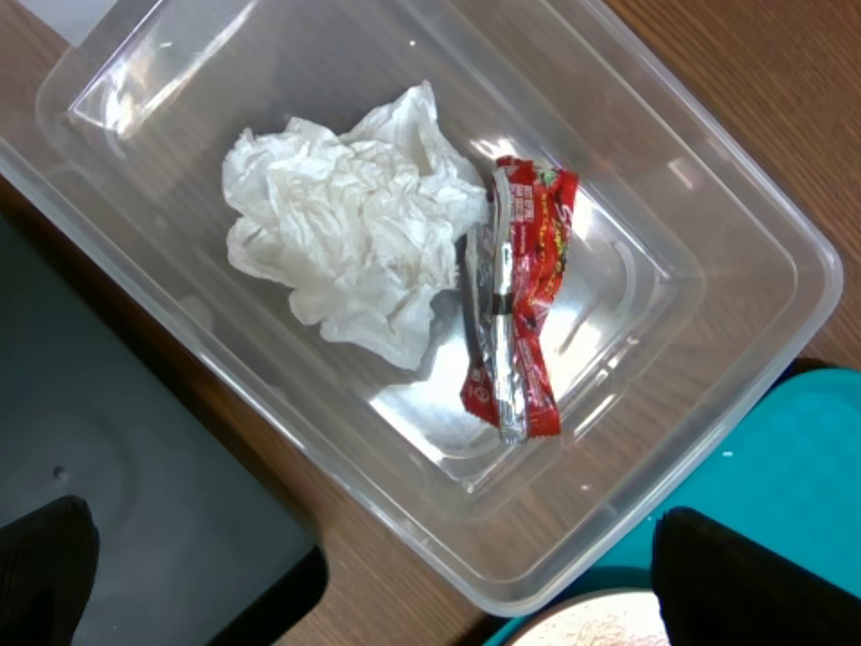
Relative to my fingertips, how far to the side is the crumpled napkin at [338, 225] in centimeters? A rough figure will do. Format: JSON Count left as positive. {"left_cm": 2}
Relative to my fingertips, how far to the side is the red-and-white wrapper at [522, 294] in centimeters? A rough figure will do. Format: JSON Count left as positive. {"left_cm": -7}
Could you estimate how far the crumpled napkin at [338, 225] is from the camera in centimeters? A rough figure will do. Format: JSON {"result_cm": 26}
Tell me how much farther the gripper must advance to line up with the red-and-white wrapper at [522, 294]. Measure in centimeters. A rough figure will do. Format: JSON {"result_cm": 19}
